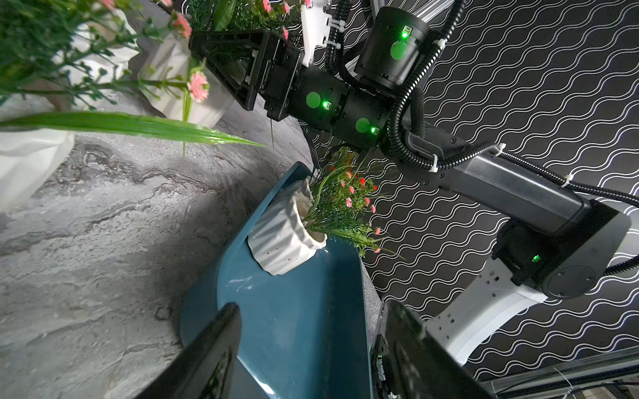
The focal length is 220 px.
<question>Checking: how far is point (342, 97) from the dark-teal storage box at (301, 328)? Report lengths in inches. Tell me briefly.</question>
<answer>~11.5 inches</answer>
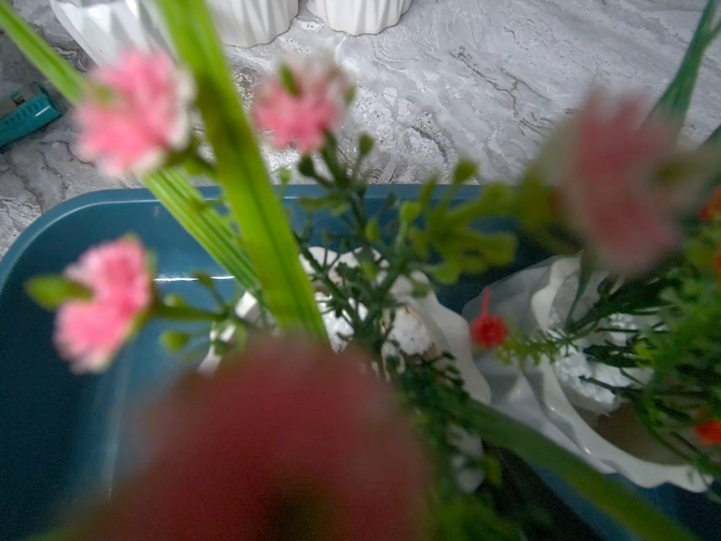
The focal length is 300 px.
<question>Checking: how far is point (550, 293) from point (620, 45)? Report lengths in inches. Tell me briefly.</question>
<answer>~10.9 inches</answer>
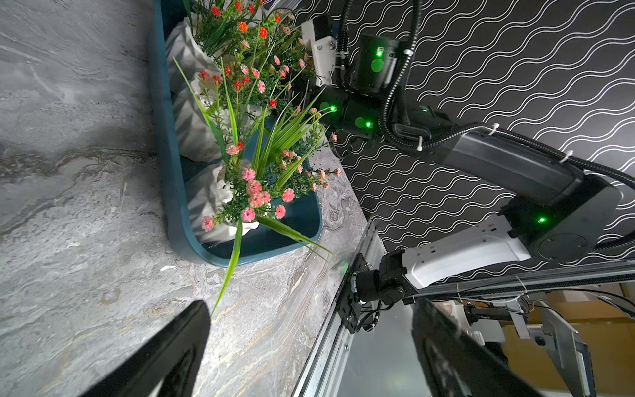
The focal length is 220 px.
<question>Checking: how far is point (81, 316) from the dark-teal storage box at (171, 172)? Report lengths in inches. Tell me briefly.</question>
<answer>~5.2 inches</answer>
